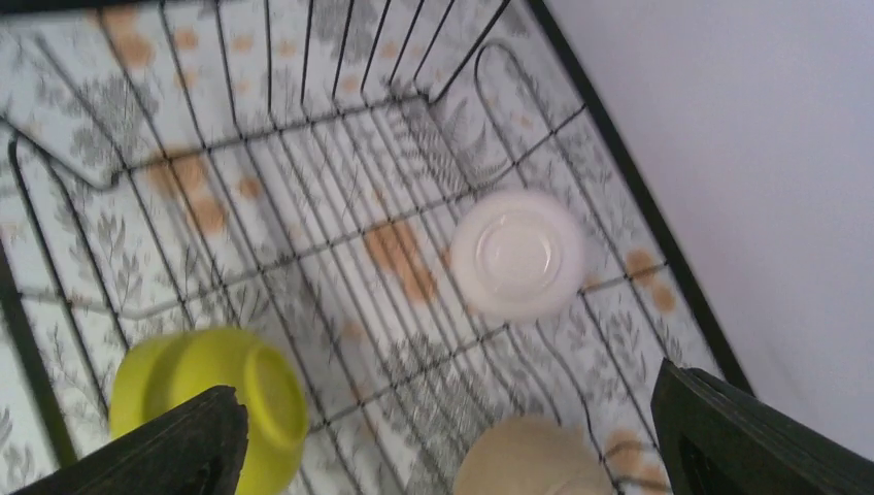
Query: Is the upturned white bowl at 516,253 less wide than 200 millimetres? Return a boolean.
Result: true
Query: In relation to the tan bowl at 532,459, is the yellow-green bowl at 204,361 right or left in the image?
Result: left
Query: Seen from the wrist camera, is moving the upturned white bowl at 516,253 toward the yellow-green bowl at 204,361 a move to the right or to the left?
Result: left
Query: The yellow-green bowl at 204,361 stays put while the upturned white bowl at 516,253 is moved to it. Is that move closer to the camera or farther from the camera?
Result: closer
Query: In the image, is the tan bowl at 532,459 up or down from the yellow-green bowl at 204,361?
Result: down
